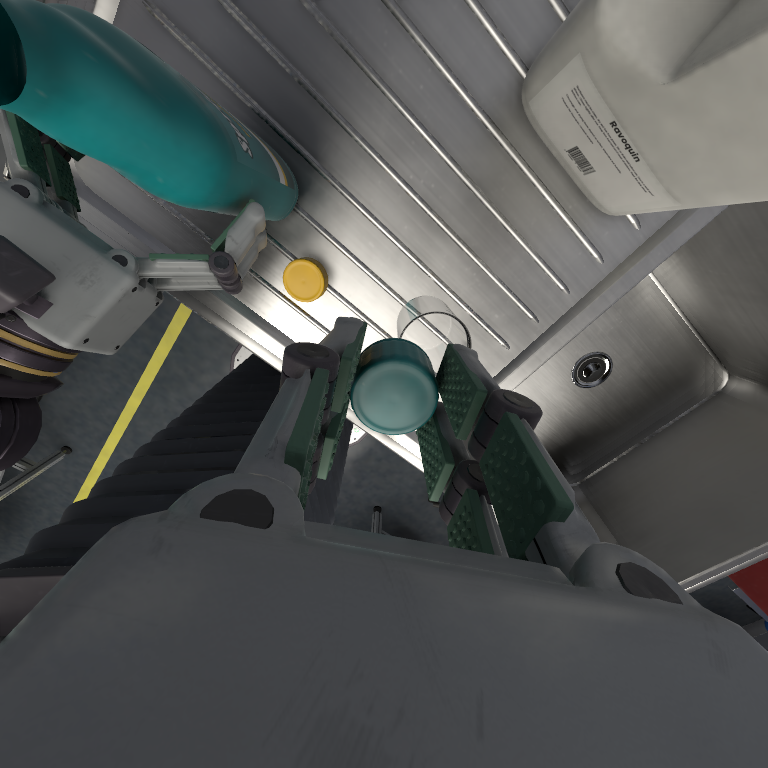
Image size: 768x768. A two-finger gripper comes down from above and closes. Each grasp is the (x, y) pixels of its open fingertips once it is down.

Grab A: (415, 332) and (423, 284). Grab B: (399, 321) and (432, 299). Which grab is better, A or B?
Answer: A

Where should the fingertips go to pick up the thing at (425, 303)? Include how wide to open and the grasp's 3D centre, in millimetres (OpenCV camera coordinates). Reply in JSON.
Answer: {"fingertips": [[412, 289], [422, 328]], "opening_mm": 42, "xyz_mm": [35, -77, 312]}

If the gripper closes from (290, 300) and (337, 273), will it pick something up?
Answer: Yes

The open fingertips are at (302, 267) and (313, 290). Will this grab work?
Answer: No

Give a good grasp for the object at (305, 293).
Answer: [[292, 250], [322, 306]]

